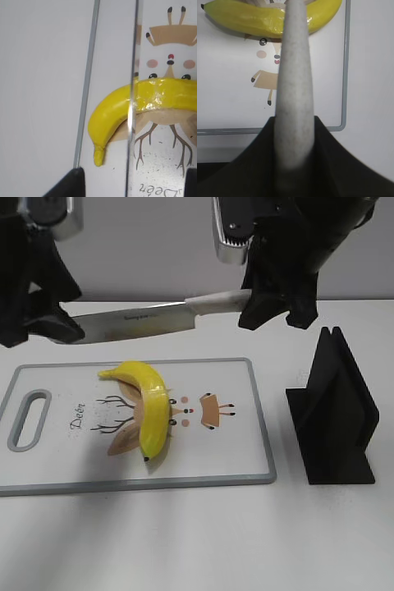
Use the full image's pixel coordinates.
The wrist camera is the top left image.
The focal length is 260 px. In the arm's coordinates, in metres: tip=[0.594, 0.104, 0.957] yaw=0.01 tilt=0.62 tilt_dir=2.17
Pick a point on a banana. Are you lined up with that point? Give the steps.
Banana: at (170, 97)
Where the gripper would land, going straight down: (191, 172)
Gap right in the image ≈ -0.014 m
Gap up in the image ≈ 0.076 m
Image right, in the arm's axes = (cos(yaw), sin(yaw)) = (cos(0.01), sin(0.01)) = (1.000, 0.010)
Image up, in the arm's axes = (-sin(yaw), cos(yaw)) = (-0.010, 1.000)
Move = gap right * image right + gap up * image up = -0.014 * (1.000, 0.010) + 0.076 * (-0.010, 1.000) = (-0.015, 0.076) m
New position = tip + move = (0.594, 0.104) + (-0.015, 0.076) = (0.579, 0.180) m
Length of the move = sqrt((-0.015)^2 + 0.076^2) = 0.077 m
Lined up (within 0.02 m)? 0.077 >= 0.02, so no
